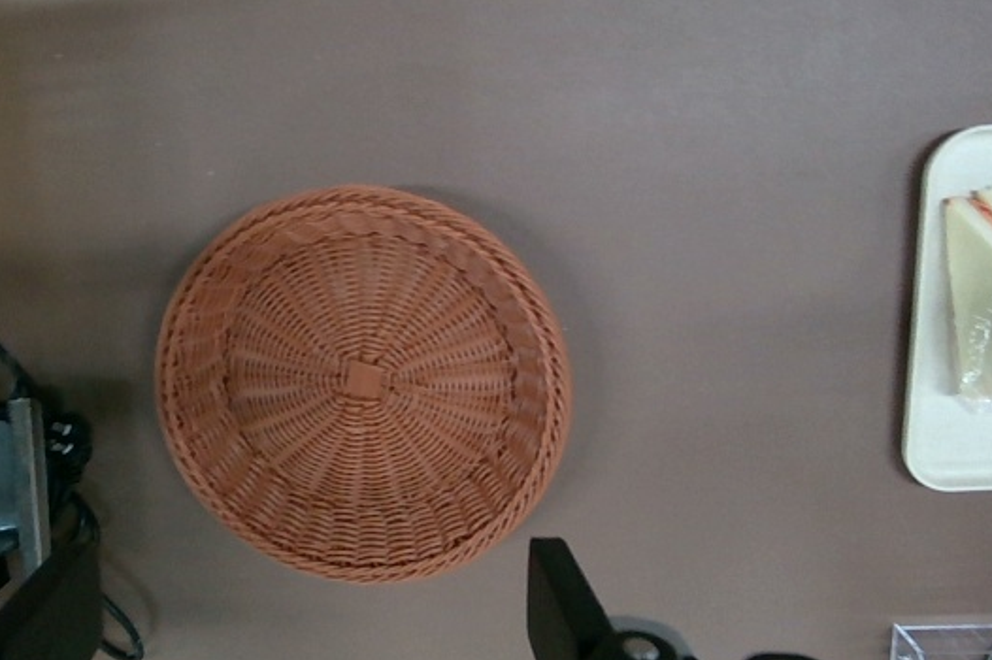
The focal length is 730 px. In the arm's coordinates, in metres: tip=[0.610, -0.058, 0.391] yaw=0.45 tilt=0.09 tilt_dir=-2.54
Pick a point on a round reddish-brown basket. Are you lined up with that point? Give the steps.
Round reddish-brown basket: at (363, 374)
Going straight down, the gripper lands at: (444, 279)
Error right in the image ≈ -0.063 m
Error up in the image ≈ -0.072 m
Image right, in the arm's axes = (cos(yaw), sin(yaw)) = (cos(0.45), sin(0.45)) = (0.900, 0.435)
Image up, in the arm's axes = (-sin(yaw), cos(yaw)) = (-0.435, 0.900)
Move = error right * image right + error up * image up = -0.063 * (0.900, 0.435) + (-0.072) * (-0.435, 0.900) = (-0.025, -0.092) m
New position = tip + move = (0.610, -0.058) + (-0.025, -0.092) = (0.585, -0.150) m
Distance to move = sqrt((-0.025)^2 + (-0.092)^2) = 0.095 m
Lined up (within 0.02 m)? 0.095 >= 0.02, so no
